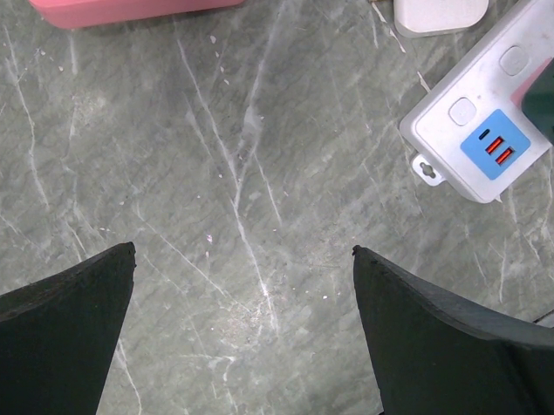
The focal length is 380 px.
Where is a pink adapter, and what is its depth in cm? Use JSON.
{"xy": [75, 13], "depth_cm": 22.3}
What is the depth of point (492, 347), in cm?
6.1
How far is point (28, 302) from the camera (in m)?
0.087
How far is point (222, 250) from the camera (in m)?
0.294
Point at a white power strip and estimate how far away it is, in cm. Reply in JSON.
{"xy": [478, 142], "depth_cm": 24.1}
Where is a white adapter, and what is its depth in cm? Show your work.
Pixel: (429, 16)
Edges: (394, 17), (482, 17)
Apparent size = 482 - 394 = 88 px
Actual size ≈ 5.5 cm
Distance from the camera = focal length · actual size / apparent size = 380 · 5.5 / 88 = 23.8 cm
